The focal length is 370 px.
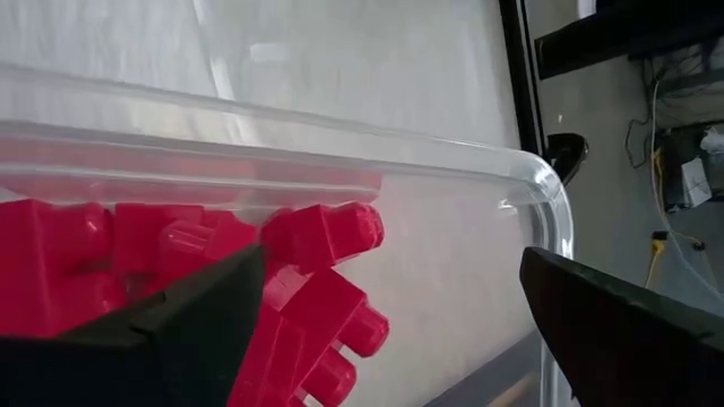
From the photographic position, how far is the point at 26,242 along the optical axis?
5.86 inches

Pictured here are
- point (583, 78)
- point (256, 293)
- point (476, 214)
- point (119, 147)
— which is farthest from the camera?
point (583, 78)

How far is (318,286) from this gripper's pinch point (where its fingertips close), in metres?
0.11

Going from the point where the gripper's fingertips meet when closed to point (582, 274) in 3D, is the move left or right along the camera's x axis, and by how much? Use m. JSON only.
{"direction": "right", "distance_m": 0.041}

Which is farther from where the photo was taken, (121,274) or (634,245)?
(634,245)

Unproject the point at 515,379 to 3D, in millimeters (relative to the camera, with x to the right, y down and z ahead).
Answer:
(149, 171, 355)

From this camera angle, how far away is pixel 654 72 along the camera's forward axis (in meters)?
2.28

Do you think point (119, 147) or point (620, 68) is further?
point (620, 68)

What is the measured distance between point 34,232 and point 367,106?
207 mm

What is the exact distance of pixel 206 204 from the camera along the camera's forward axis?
0.706 ft

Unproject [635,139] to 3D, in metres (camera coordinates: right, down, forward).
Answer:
(1.608, -0.381, 2.141)

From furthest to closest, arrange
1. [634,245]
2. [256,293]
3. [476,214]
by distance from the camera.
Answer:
[634,245], [476,214], [256,293]

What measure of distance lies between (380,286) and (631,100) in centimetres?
250.4

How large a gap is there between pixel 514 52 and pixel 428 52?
100 millimetres

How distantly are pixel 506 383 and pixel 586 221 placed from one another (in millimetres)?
1807

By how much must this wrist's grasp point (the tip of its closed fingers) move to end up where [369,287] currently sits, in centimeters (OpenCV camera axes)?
(-0.5, 4.4, 16.7)

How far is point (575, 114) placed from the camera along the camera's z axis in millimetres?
1812

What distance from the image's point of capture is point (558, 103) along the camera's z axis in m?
1.74

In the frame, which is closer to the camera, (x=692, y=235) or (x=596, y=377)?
(x=596, y=377)

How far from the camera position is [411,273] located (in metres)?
0.30

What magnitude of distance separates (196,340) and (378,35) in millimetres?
269

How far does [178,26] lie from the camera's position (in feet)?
0.69

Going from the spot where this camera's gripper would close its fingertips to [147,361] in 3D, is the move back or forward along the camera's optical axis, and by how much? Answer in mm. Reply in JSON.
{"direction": "back", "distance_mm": 53}

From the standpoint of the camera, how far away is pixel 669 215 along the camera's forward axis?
7.760 ft

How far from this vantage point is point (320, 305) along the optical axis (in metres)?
0.20

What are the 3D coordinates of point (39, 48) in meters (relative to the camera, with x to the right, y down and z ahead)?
(-0.160, -0.077, 0.180)

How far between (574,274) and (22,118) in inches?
4.66
